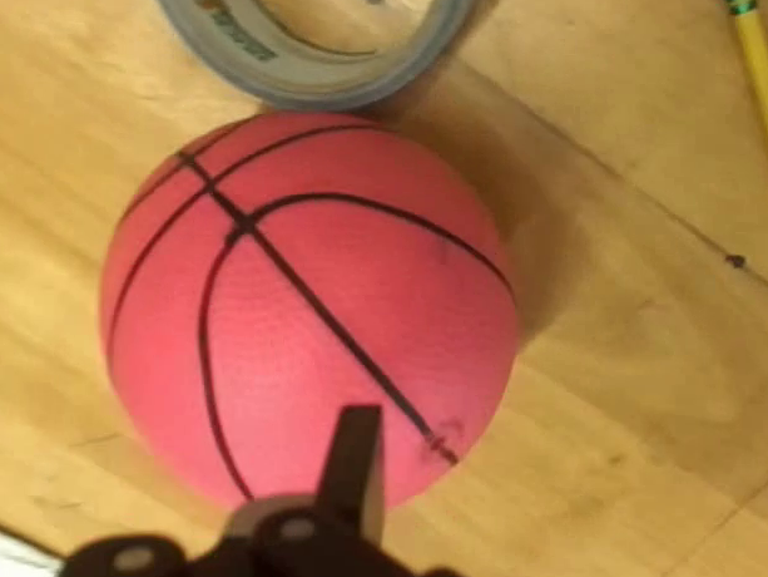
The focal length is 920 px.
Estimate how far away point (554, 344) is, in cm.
33.1
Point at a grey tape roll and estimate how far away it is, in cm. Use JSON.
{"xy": [307, 77], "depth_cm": 26.4}
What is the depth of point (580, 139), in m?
0.297
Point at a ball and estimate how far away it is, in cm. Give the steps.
Location: (307, 296)
Edges: (100, 311), (515, 307)
Apparent size = sqrt((515 - 100)^2 + (311 - 307)^2) = 415 px
True size: about 10.8 cm
Distance = focal length * true size / apparent size = 920 * 10.8 / 415 = 23.9 cm
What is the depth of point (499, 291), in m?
0.248
